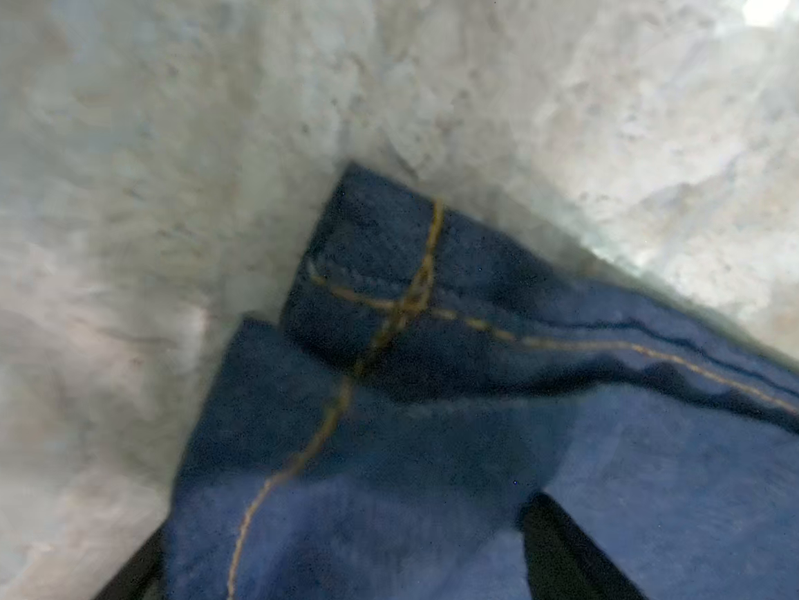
- How does the orange seam stitching located at <410, 304> compare with the denim located at <793, 477> in distance from the camera? Answer closer or farther.
Options: farther | closer
- closer
- in this photo, which way does the denim located at <793, 477> have to slide to end up at the orange seam stitching located at <410, 304>: right or left?
Options: right | left
- left
- Which vertical direction in the frame gets the denim located at <793, 477> over to the orange seam stitching located at <410, 304>?
Options: down | up
- up
